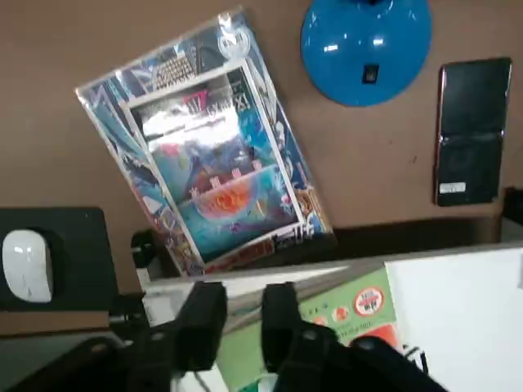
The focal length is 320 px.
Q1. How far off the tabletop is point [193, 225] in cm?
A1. 4.0

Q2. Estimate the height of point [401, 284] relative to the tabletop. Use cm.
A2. 11.6

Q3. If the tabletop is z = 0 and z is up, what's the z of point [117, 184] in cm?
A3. 0.0

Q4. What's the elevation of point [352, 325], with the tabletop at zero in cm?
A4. 14.0

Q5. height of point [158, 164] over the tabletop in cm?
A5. 4.6

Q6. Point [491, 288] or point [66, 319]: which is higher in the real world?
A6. point [491, 288]

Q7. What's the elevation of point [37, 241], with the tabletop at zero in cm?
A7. 1.6

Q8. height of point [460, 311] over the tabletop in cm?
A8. 11.4

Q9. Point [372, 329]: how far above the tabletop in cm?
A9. 13.7

